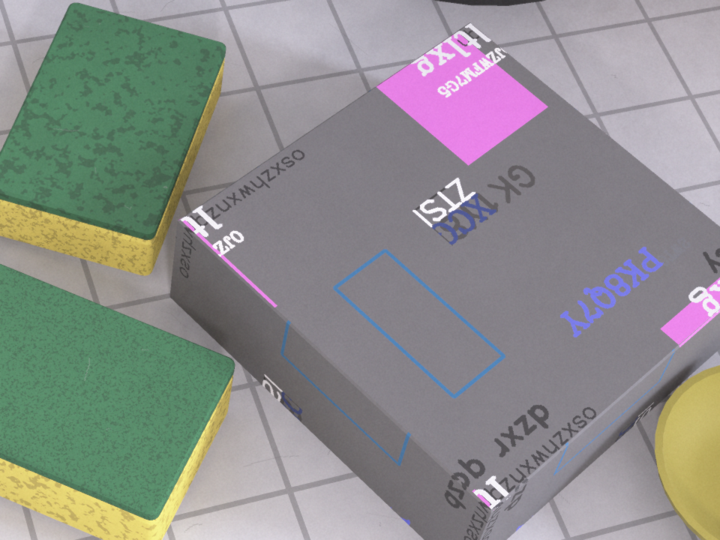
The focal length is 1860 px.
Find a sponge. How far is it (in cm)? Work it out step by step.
Position in the image: (108, 138)
Opposite edges: (22, 105), (191, 170)
Apparent size = sqrt((191 - 22)^2 + (170 - 105)^2) = 181 px
Actual size ≈ 7.2 cm
Distance from the camera = focal length * actual size / apparent size = 1860 * 7.2 / 181 = 74.0 cm
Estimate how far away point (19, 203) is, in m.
0.71
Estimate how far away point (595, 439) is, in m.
0.69
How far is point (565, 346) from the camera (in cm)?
67.9
